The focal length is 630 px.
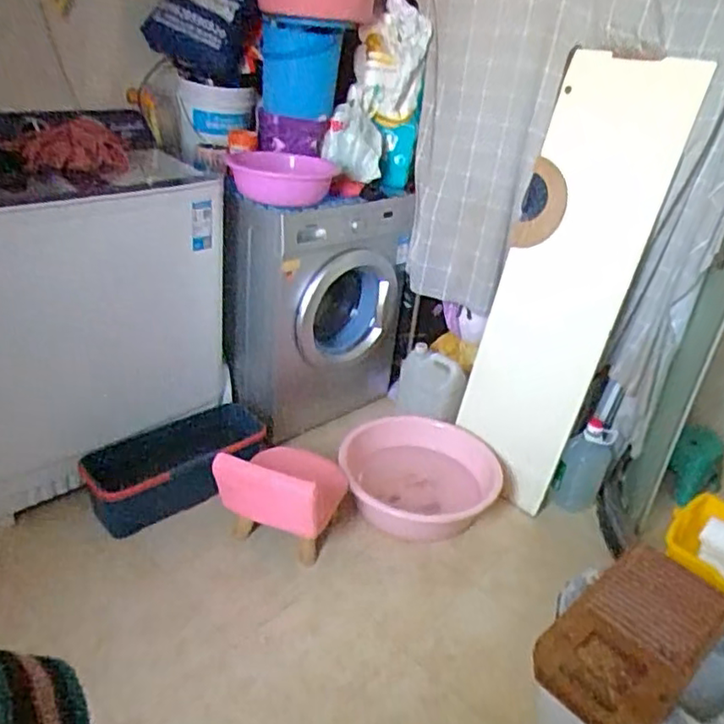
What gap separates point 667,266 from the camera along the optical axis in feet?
5.61

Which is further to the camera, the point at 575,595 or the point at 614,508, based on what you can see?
the point at 614,508

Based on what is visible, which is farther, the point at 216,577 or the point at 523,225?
the point at 523,225

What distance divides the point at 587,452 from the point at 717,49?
1137mm

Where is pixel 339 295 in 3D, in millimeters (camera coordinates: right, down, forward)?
(-76, -225, 2143)

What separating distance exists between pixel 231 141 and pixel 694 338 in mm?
1444

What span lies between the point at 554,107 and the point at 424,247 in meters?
0.61

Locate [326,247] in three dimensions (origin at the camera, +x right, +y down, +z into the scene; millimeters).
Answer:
(-105, -342, 1889)

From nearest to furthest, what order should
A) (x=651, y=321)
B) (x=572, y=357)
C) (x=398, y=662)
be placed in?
(x=398, y=662)
(x=651, y=321)
(x=572, y=357)

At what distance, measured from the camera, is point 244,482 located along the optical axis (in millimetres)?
1588

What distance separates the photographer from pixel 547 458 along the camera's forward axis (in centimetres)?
200.1

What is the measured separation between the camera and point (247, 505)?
162.3 cm

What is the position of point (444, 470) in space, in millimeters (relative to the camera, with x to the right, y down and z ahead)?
(260, 343, 2001)

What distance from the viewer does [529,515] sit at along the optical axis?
199.2 cm

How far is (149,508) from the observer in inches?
68.86

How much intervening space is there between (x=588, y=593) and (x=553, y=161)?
117.9cm

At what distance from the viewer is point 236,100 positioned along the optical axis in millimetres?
1905

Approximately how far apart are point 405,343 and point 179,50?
121.6cm

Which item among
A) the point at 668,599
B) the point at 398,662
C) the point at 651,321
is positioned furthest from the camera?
the point at 651,321

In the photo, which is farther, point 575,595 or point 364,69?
point 364,69

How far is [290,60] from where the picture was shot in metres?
1.80

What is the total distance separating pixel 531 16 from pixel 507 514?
57.59 inches

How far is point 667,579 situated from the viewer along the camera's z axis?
1.20m
